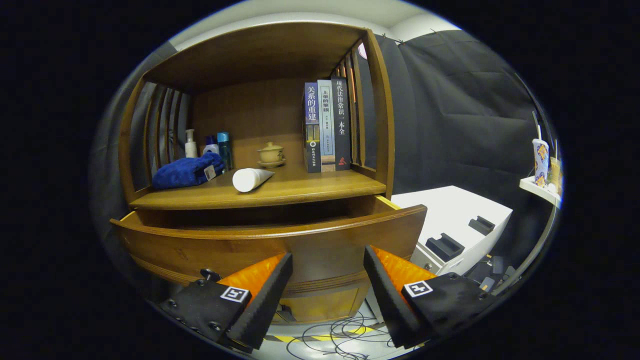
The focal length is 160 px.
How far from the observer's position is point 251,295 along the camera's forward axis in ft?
0.210

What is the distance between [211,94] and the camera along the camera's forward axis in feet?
1.268

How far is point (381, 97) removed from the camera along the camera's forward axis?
0.218m

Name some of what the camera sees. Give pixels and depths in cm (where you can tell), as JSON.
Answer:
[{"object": "small dark knob", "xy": [210, 274]}, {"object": "white tube", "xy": [250, 179], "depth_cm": 22.4}, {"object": "countertop", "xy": [300, 192], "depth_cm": 23.3}, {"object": "folded blue towel", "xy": [188, 171], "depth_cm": 24.8}, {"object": "side shelf", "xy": [540, 188]}, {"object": "saucer", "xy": [271, 164], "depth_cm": 44.5}]

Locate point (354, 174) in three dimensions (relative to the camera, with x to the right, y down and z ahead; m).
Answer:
(0.062, -0.030, 0.338)

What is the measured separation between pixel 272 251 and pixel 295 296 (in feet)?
0.274

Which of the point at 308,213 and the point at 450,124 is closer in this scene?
the point at 308,213

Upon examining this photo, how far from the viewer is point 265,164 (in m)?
0.441

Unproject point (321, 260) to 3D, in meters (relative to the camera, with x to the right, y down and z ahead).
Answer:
(-0.003, 0.078, 0.138)

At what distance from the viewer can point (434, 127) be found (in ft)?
2.788

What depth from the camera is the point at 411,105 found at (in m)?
0.804

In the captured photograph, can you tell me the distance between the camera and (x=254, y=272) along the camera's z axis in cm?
9.4

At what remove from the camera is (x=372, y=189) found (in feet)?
0.816

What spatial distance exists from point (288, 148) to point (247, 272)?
0.469m

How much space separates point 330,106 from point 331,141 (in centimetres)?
9.7

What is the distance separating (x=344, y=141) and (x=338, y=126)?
0.042 m

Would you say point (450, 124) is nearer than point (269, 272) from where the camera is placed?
No

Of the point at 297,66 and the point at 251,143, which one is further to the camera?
the point at 251,143
